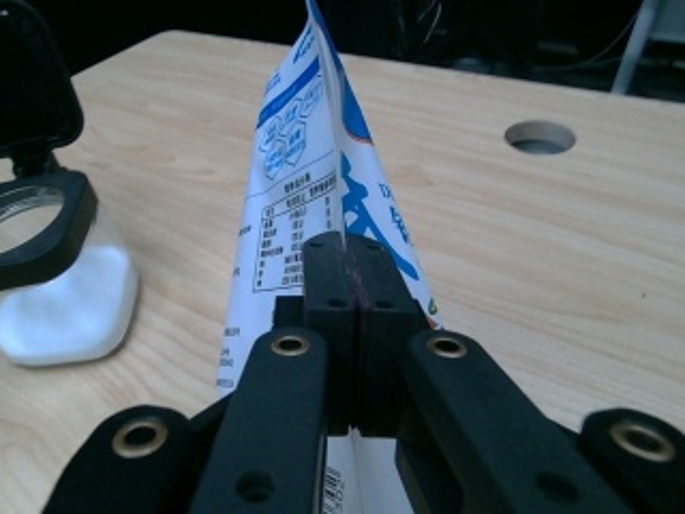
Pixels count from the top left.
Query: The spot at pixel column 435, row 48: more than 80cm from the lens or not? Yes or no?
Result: Yes
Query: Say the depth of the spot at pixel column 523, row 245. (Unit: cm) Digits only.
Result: 28.6
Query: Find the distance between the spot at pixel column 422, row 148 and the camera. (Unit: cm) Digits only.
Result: 36.9
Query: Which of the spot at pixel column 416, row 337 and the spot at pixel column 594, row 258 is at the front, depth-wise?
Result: spot at pixel column 416, row 337
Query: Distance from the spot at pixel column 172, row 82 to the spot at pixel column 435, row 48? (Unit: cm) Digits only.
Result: 148.3
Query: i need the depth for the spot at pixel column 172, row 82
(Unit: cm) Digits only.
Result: 51.7
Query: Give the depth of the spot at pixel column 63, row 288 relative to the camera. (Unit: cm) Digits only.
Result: 24.0
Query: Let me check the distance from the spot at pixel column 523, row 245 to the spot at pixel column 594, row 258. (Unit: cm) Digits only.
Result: 3.7
